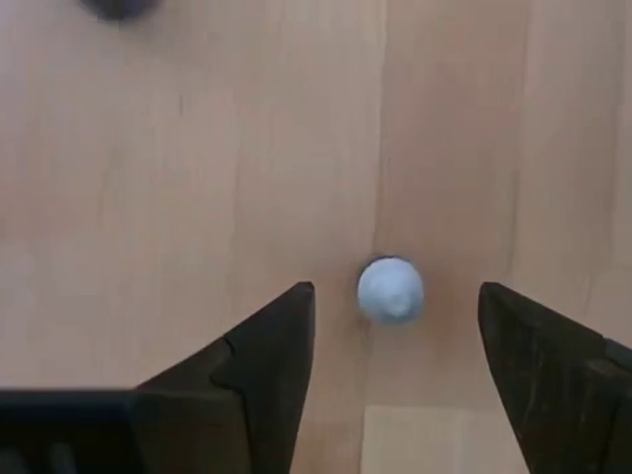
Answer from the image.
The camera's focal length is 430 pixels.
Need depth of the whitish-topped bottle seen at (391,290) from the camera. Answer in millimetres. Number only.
116

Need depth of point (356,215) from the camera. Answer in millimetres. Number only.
143

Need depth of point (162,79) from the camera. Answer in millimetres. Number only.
147

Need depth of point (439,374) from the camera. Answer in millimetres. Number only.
141

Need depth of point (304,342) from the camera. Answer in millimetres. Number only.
98

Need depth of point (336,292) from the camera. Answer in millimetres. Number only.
143

